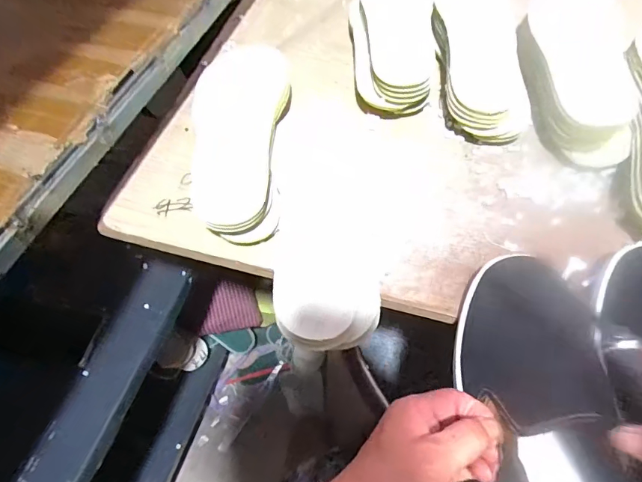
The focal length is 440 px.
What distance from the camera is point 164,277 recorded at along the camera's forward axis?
58.9 cm

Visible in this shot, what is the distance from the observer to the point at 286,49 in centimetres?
50.6

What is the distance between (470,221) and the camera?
418 mm

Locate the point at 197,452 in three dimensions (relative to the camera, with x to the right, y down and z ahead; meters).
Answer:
(-0.243, 0.418, 0.865)

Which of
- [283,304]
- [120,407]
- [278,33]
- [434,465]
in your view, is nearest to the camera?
[434,465]

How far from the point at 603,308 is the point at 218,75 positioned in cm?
43.0

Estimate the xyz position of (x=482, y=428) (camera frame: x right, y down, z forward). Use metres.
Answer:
(0.093, 0.108, 0.252)

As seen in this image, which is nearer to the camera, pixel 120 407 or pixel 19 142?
pixel 19 142

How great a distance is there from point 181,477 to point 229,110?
730 mm

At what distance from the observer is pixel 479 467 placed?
0.866 feet

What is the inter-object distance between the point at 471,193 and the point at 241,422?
700 millimetres

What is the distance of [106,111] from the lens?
1.200ft

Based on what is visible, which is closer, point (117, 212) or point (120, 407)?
point (117, 212)

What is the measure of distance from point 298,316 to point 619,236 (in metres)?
0.304

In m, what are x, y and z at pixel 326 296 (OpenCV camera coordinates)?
(0.004, 0.044, 0.346)

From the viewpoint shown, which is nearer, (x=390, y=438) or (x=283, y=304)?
(x=390, y=438)

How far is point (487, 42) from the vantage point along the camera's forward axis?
1.640ft

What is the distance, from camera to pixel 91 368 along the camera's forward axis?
533mm

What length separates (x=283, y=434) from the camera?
91.3 centimetres

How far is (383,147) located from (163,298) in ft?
1.135

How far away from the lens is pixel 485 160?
1.491 feet

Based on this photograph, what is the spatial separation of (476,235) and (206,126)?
0.279m

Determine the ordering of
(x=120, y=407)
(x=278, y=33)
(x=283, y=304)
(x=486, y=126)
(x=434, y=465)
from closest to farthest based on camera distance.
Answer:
(x=434, y=465)
(x=283, y=304)
(x=486, y=126)
(x=120, y=407)
(x=278, y=33)
